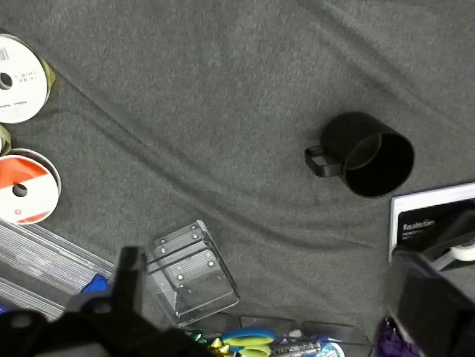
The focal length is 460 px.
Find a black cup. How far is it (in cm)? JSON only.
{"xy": [366, 152], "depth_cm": 60.5}
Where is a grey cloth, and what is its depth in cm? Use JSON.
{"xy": [208, 76], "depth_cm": 57.2}
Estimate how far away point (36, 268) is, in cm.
69.3
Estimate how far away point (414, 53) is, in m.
0.57
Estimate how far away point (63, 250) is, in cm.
67.9
